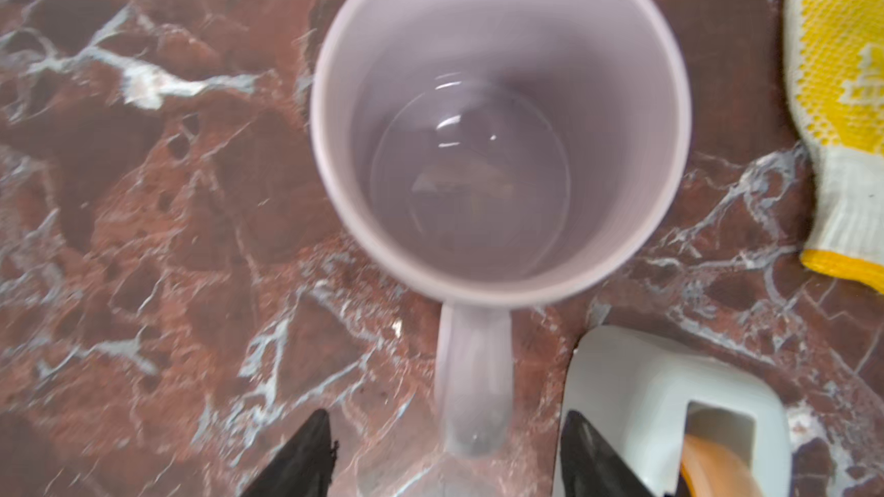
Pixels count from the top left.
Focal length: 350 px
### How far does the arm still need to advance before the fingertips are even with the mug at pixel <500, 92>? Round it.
12 centimetres

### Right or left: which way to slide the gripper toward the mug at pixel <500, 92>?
right

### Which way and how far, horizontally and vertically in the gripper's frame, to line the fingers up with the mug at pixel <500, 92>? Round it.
right 3 centimetres, up 7 centimetres

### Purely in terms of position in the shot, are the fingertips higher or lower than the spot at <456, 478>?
higher

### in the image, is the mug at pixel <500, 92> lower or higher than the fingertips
higher

